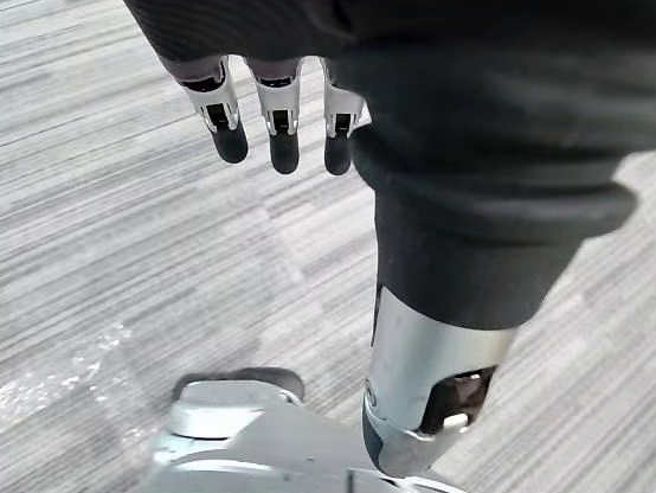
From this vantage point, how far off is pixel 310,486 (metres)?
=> 0.223
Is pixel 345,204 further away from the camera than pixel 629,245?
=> no
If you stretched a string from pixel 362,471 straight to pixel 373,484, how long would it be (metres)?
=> 0.015
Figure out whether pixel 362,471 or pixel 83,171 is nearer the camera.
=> pixel 362,471
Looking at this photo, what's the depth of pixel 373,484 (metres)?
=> 0.219
